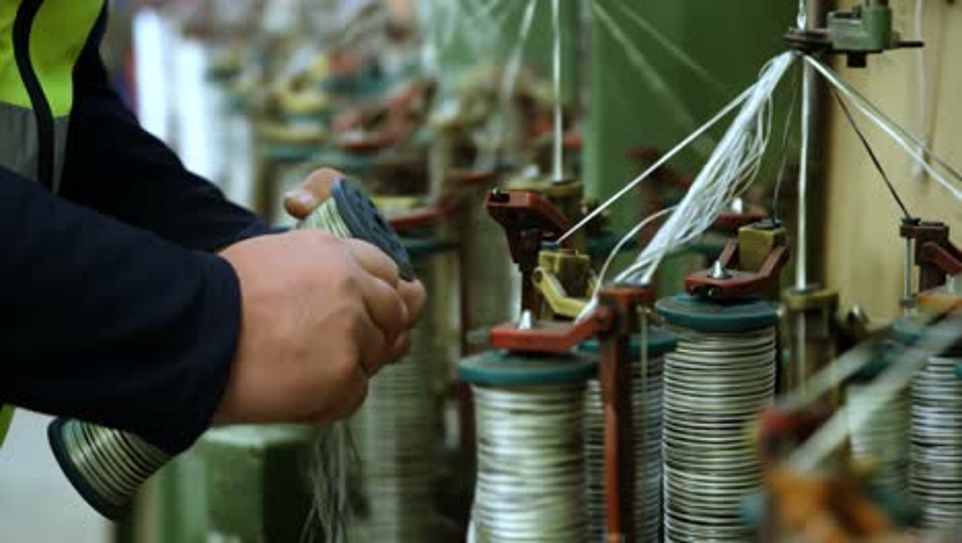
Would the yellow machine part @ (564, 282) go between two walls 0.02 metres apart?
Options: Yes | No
No
